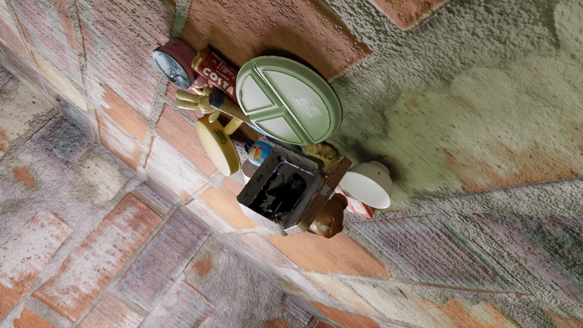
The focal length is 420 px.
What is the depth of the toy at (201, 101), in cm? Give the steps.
Edges: (176, 90), (221, 112)
Real size ≈ 12.1 cm
Size in pixels = sqrt((221 - 176)^2 + (112 - 90)^2) = 50 px
Distance = focal length * real size / size in pixels = 420 * 12.1 / 50 = 101.6 cm
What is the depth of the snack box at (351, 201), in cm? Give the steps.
Edges: (334, 191), (372, 216)
Real size ≈ 11.3 cm
Size in pixels = sqrt((372 - 334)^2 + (216 - 191)^2) = 45 px
Distance = focal length * real size / size in pixels = 420 * 11.3 / 45 = 105.5 cm
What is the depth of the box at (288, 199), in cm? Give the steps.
Edges: (267, 207), (306, 187)
Real size ≈ 12.6 cm
Size in pixels = sqrt((306 - 267)^2 + (207 - 187)^2) = 44 px
Distance = focal length * real size / size in pixels = 420 * 12.6 / 44 = 120.3 cm
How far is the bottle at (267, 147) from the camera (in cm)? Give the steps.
Edges: (243, 177), (318, 164)
Real size ≈ 19.8 cm
Size in pixels = sqrt((318 - 243)^2 + (177 - 164)^2) = 76 px
Distance = focal length * real size / size in pixels = 420 * 19.8 / 76 = 109.4 cm
